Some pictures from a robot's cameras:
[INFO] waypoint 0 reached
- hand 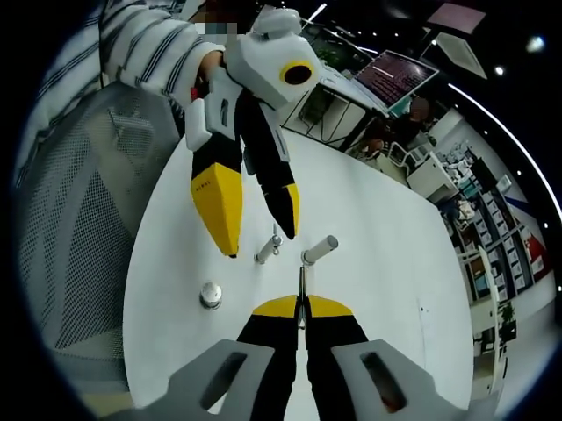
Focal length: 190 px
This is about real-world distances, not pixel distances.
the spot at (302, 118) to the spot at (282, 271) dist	251 cm
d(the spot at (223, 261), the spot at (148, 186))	19 cm
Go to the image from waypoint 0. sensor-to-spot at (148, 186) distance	24 cm
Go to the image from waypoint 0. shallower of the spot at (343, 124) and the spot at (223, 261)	the spot at (223, 261)
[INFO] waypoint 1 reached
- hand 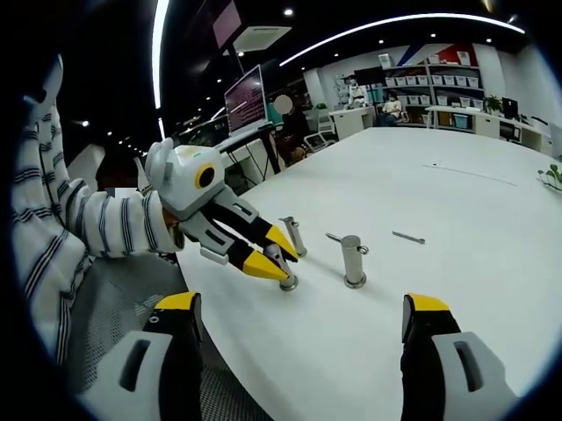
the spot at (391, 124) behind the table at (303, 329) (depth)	313 cm
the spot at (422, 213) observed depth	26 cm
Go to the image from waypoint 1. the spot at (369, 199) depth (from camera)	34 cm
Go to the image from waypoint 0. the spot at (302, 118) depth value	233 cm
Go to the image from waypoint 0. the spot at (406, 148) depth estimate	183 cm
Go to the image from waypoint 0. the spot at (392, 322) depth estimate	29 cm
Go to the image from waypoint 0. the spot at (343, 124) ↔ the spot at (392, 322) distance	196 cm
